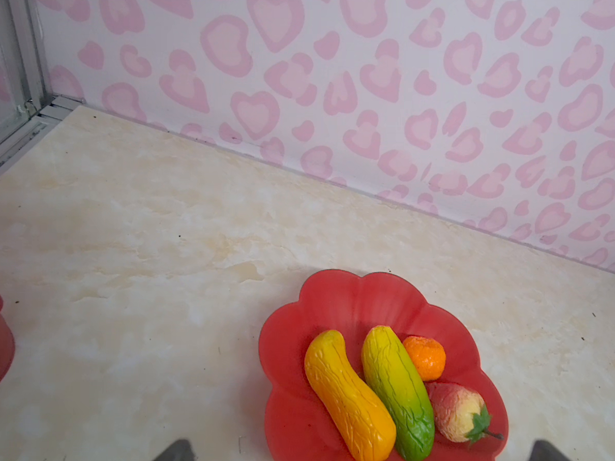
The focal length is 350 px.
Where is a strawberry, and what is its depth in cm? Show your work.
Location: (462, 415)
Endpoints: (435, 418), (485, 405)
Span in pixels = sqrt((485 - 435)^2 + (418 - 405)^2) = 52 px
True span ≈ 4.9 cm
Distance = focal length * true span / span in pixels = 350 * 4.9 / 52 = 33.0 cm
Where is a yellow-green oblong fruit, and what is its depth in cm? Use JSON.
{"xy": [393, 379], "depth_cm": 33.6}
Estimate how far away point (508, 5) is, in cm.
47.3
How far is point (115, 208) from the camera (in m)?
0.397
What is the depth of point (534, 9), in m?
0.478
